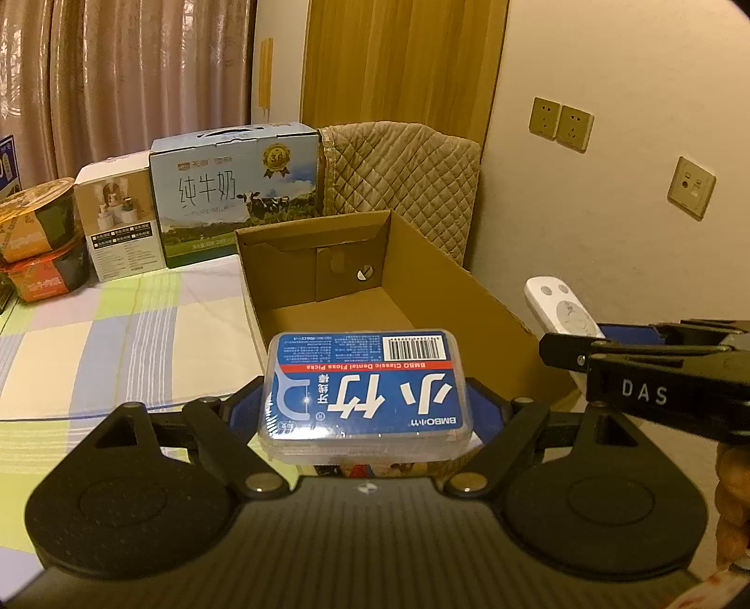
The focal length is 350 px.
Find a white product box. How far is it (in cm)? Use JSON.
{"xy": [117, 221], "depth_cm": 43.1}
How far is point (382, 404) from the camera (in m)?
0.124
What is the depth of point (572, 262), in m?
0.679
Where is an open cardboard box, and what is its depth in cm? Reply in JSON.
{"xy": [421, 263], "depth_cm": 41.9}
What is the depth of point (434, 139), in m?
0.720
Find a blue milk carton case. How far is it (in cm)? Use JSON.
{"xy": [238, 188], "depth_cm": 50.5}
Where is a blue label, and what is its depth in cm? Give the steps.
Position in the image: (366, 386)
Opposite edges: (272, 387), (456, 383)
Span in pixels = √((456 − 272)² + (387 − 383)²) = 184 px
Physical span ≈ 7.1 cm
Distance from the camera = focal length × physical span ÷ span in pixels = 350 × 7.1 ÷ 184 = 13.5 cm
